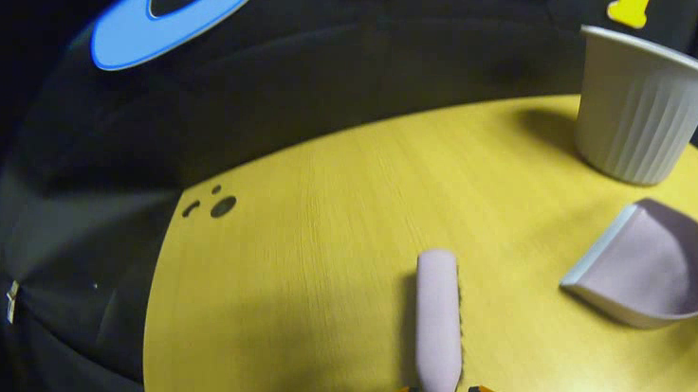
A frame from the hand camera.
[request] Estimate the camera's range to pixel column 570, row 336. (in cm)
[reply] 18.9cm
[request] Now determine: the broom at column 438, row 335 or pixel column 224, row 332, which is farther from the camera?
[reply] Pixel column 224, row 332
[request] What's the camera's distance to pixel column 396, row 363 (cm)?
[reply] 22.8cm
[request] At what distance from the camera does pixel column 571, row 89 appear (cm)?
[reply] 48.4cm
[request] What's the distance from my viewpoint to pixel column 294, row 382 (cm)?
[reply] 24.1cm
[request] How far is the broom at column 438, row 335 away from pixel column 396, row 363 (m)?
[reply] 0.087m
